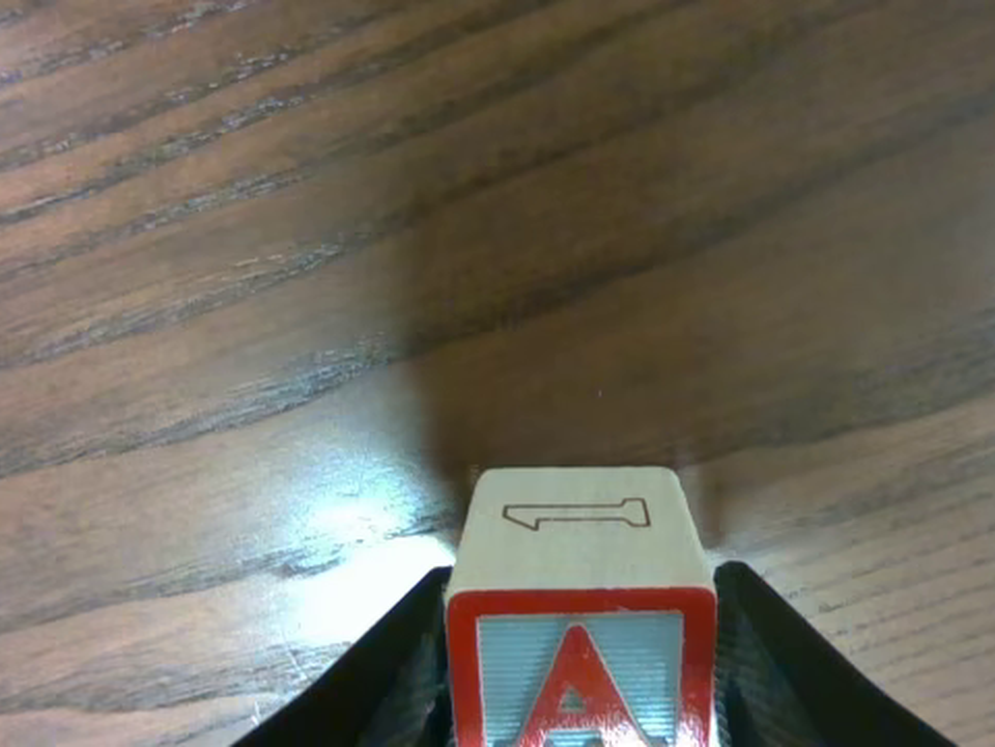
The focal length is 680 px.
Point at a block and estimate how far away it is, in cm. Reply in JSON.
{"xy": [579, 598], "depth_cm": 7.5}
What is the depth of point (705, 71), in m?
0.09
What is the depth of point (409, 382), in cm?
9.8
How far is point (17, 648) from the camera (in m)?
0.11
